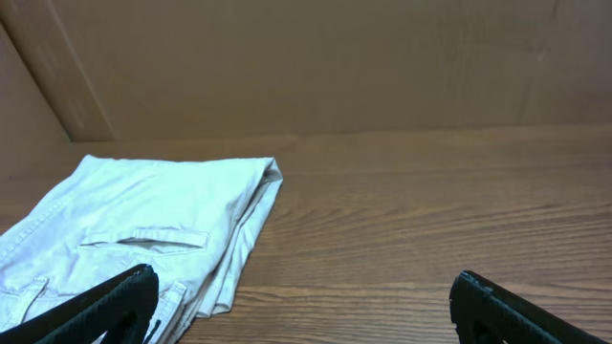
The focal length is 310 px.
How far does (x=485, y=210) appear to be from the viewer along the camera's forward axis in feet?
1.247

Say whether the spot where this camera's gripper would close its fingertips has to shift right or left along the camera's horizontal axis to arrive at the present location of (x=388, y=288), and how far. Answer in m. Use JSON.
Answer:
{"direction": "right", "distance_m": 0.077}

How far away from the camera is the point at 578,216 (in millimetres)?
361

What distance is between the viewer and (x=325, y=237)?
0.357m

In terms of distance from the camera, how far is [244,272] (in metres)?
0.318

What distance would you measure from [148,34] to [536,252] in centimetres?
64.2

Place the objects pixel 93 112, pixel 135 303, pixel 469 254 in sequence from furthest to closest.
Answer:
pixel 93 112 > pixel 469 254 > pixel 135 303

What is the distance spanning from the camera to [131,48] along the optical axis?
21.55 inches

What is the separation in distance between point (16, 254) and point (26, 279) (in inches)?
1.44

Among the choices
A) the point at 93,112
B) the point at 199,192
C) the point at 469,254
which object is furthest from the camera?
the point at 93,112

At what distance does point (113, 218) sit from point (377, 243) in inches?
11.71

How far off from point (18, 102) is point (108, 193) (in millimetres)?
356

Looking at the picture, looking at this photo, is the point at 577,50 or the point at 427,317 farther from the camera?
the point at 577,50

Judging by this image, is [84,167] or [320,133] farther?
[320,133]

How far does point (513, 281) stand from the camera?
0.945 feet

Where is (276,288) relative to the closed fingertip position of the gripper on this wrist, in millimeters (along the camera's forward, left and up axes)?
(203, 28, -77)

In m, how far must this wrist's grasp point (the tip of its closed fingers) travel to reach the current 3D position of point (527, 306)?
0.057

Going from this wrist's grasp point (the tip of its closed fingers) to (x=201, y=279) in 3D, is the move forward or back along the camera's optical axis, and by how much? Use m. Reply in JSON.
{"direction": "forward", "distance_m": 0.176}

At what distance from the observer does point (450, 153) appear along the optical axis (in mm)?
513

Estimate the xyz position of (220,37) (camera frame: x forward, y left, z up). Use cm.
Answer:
(53.1, 14.9, 23.2)

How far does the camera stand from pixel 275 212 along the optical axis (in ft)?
1.326

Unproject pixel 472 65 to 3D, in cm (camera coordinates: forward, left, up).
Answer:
(53.9, -28.9, 18.8)

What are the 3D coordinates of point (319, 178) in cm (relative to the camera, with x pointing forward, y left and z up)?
(47.3, -1.9, -0.8)

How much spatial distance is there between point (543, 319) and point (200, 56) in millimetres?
592

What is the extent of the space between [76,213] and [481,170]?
542 mm

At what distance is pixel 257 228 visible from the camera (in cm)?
36.5

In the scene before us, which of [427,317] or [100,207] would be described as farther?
[100,207]
